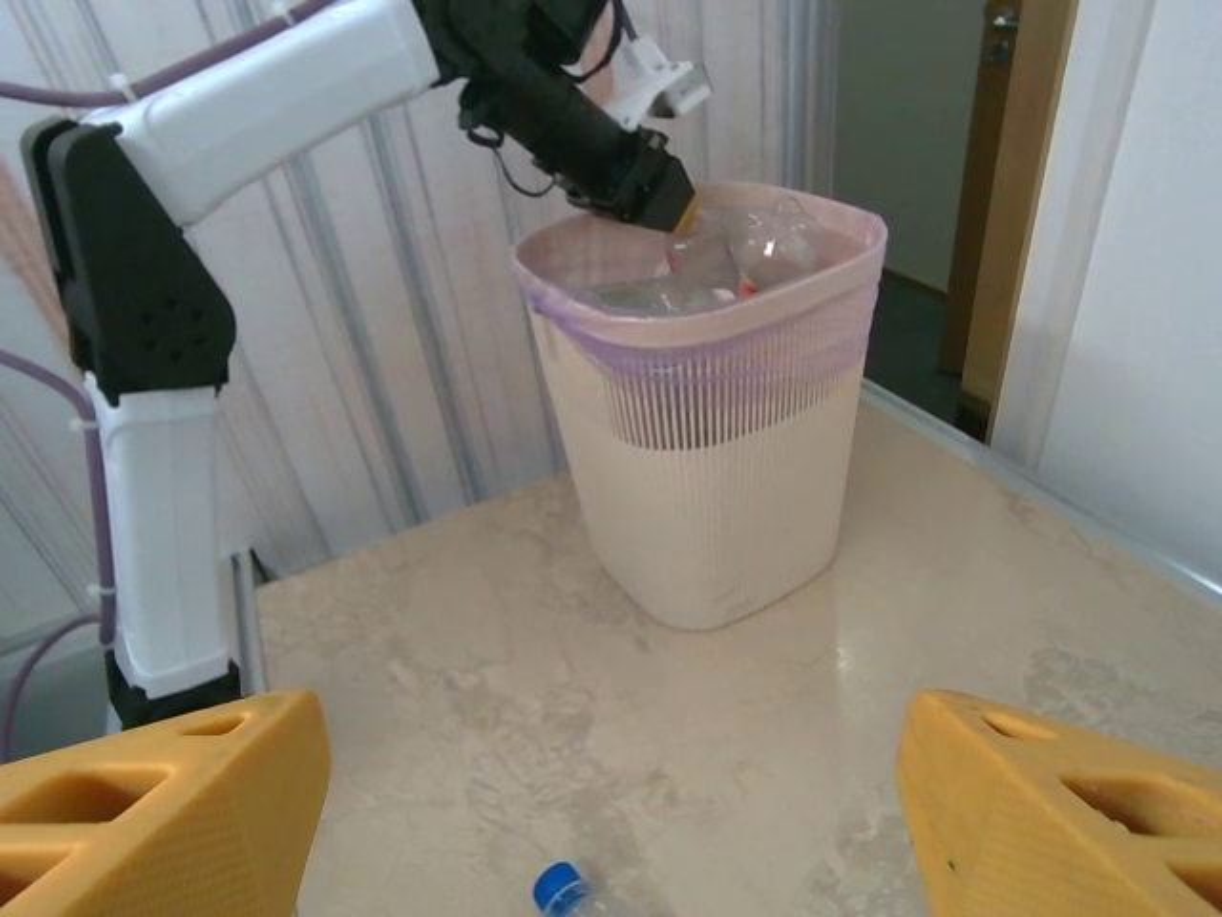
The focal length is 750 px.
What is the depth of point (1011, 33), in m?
1.788
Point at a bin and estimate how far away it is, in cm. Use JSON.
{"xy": [707, 425], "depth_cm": 50.4}
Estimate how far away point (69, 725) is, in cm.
65.5
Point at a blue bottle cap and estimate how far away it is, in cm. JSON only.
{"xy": [562, 887], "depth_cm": 44.4}
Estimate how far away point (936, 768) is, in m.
0.084
